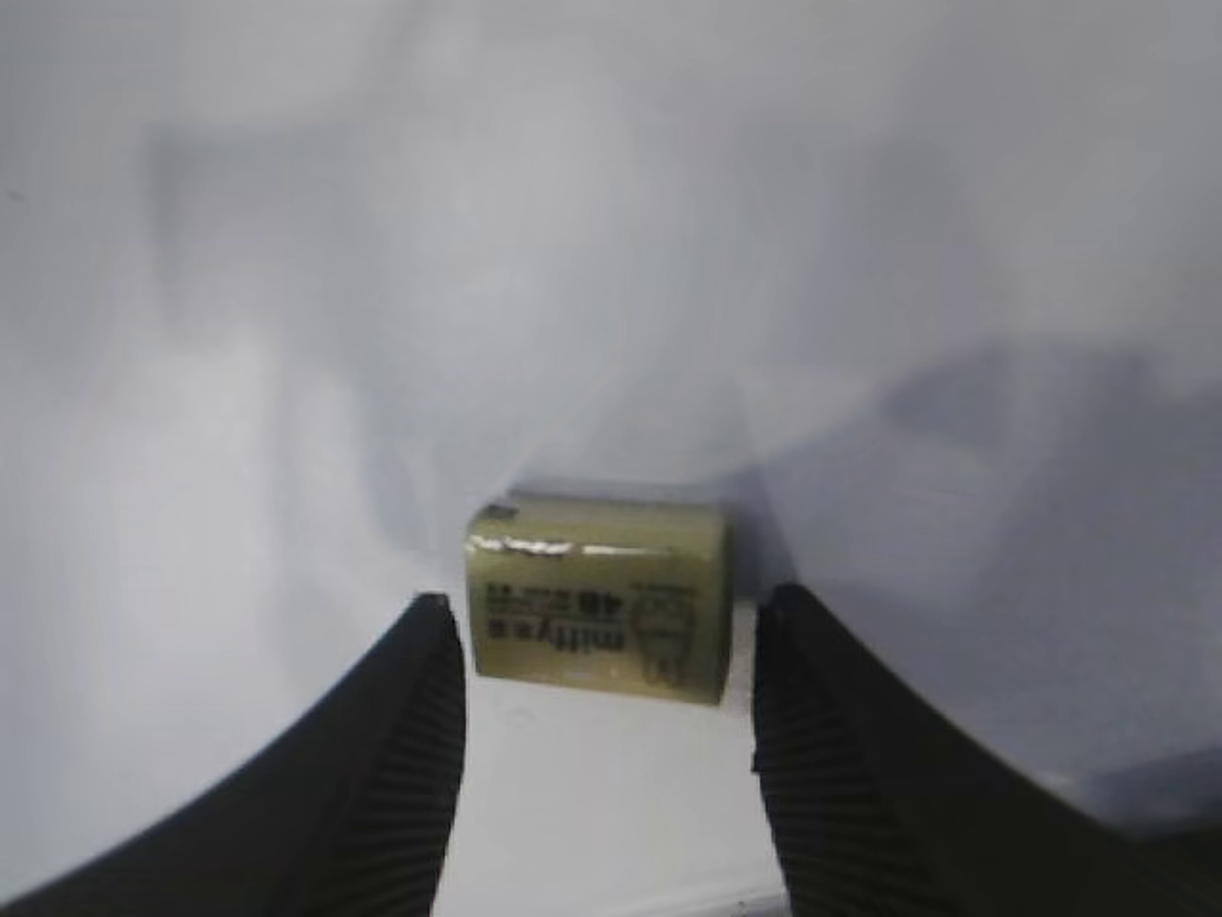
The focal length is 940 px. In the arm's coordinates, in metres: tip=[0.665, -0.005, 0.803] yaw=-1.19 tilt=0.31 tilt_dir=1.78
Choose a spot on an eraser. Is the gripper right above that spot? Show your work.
Eraser: pixel (598, 598)
Where the gripper would land: (605, 618)
Gap right in the image ≈ 0.002 m
Gap up in the image ≈ 0.011 m
Image right, in the arm's axes = (cos(yaw), sin(yaw)) = (cos(-1.19), sin(-1.19)) = (0.372, -0.928)
Image up, in the arm's axes = (-sin(yaw), cos(yaw)) = (0.928, 0.372)
Move = gap right × image right + gap up × image up = 0.002 × (0.372, -0.928) + 0.011 × (0.928, 0.372) = (0.011, 0.002) m
Goal = tip + move = (0.665, -0.005) + (0.011, 0.002) = (0.676, -0.003) m
Distance to move = √(0.011² + 0.002²) = 0.011 m
Lined up (within 0.02 m)? 0.011 < 0.02, so yes
